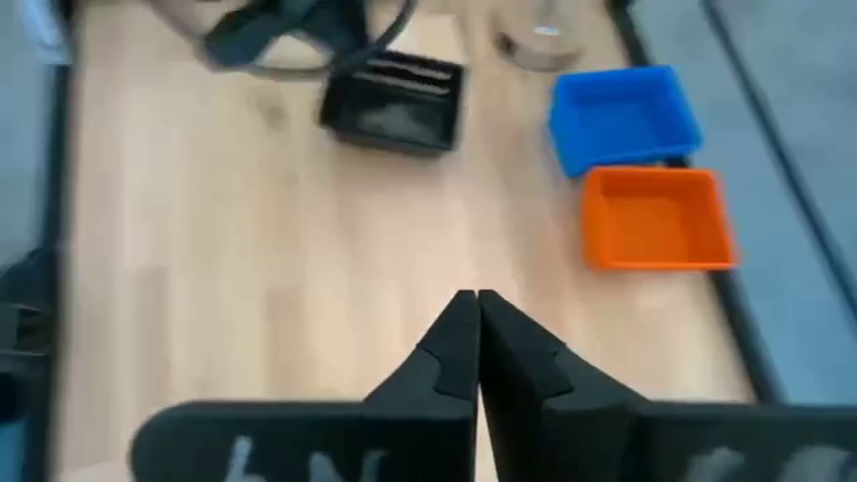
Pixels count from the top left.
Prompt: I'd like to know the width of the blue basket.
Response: It measures about 16.7cm.

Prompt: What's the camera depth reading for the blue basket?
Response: I'd say 57.5cm.

